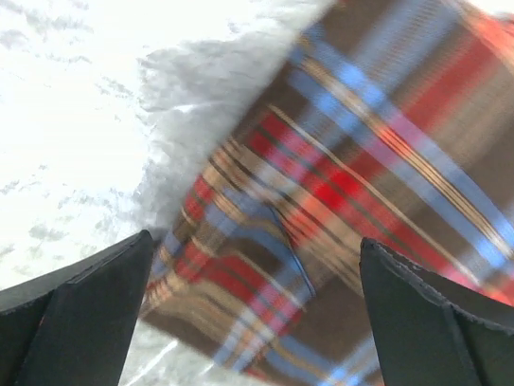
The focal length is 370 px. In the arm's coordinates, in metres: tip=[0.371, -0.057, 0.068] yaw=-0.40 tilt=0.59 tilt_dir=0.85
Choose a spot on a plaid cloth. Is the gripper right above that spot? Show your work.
Plaid cloth: at (410, 128)
Spot straight below the gripper: (245, 218)
Error right in the picture ≈ 0.074 m
Error up in the picture ≈ 0.042 m
Picture right, in the arm's axes = (cos(yaw), sin(yaw)) = (cos(-0.40), sin(-0.40)) = (0.921, -0.389)
Picture up, in the arm's axes = (-sin(yaw), cos(yaw)) = (0.389, 0.921)
Move = error right × picture right + error up × picture up = 0.074 × (0.921, -0.389) + 0.042 × (0.389, 0.921) = (0.084, 0.010) m
New position = tip + move = (0.371, -0.057) + (0.084, 0.010) = (0.455, -0.047) m
Length of the move = √(0.084² + 0.010²) = 0.085 m
Lined up (within 0.02 m)? 0.085 ≥ 0.02, so no
